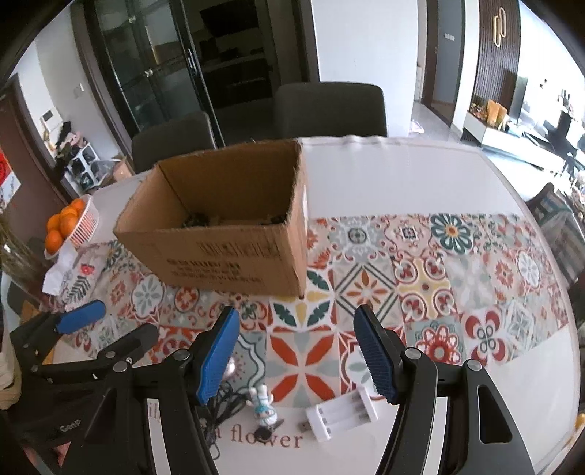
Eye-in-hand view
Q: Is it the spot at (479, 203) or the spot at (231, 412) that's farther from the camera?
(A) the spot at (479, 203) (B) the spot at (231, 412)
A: A
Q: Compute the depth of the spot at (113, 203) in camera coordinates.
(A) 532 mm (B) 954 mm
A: A
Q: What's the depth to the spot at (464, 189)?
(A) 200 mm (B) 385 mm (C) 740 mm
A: B
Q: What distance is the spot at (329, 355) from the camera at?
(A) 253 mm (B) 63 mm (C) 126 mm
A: A
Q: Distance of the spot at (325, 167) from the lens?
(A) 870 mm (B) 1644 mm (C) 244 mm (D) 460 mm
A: D
